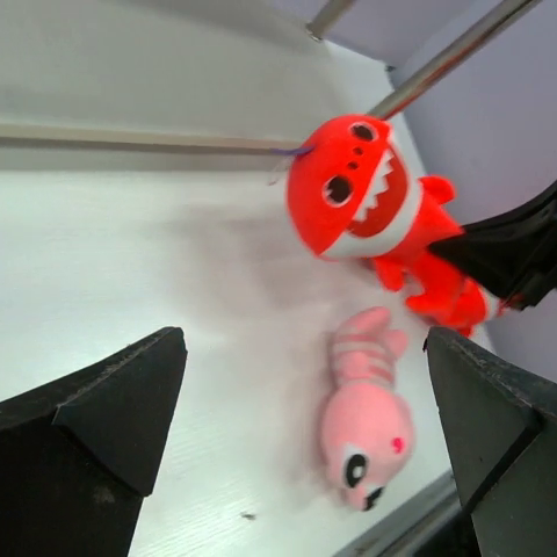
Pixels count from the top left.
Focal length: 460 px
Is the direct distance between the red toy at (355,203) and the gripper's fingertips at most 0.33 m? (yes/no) Yes
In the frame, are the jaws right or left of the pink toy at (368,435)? Left
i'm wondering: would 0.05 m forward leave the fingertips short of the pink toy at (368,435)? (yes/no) Yes
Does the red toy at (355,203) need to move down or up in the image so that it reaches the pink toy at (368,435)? Down
